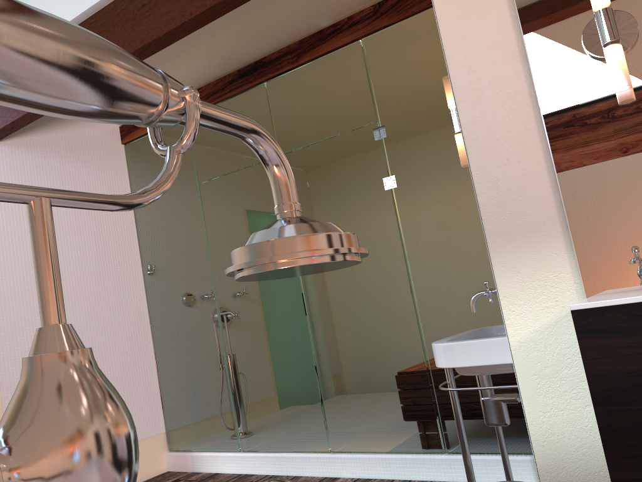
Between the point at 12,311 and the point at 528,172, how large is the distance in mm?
2906

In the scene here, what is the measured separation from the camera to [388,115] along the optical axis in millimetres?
2979

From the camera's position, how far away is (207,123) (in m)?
0.24

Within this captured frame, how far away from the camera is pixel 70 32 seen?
0.18 m

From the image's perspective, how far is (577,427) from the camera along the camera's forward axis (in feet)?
4.97

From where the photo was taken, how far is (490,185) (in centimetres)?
163

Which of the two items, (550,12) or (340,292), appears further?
(340,292)

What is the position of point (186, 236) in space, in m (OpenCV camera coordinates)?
(-0.91, -0.18, 3.77)

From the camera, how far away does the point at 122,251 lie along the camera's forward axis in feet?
12.8

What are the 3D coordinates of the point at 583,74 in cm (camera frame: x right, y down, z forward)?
(71, -51, 150)

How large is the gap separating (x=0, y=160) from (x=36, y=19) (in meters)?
3.69

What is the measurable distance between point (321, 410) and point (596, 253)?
81.9 inches

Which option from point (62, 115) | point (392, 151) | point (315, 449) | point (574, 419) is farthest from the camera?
point (315, 449)

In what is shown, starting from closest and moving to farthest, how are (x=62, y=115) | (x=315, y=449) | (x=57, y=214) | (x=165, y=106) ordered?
(x=62, y=115) < (x=165, y=106) < (x=315, y=449) < (x=57, y=214)

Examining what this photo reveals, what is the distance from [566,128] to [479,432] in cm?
170

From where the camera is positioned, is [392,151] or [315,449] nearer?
[392,151]

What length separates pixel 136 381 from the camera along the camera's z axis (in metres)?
3.79

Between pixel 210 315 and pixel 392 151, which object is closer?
pixel 392 151

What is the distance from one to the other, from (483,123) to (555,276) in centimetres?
50

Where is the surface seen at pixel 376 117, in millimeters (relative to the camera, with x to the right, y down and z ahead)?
(302, -792, 3025)

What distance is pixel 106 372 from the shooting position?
3618 millimetres

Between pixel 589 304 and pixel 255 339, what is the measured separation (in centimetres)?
253

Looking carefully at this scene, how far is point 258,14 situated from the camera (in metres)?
2.99
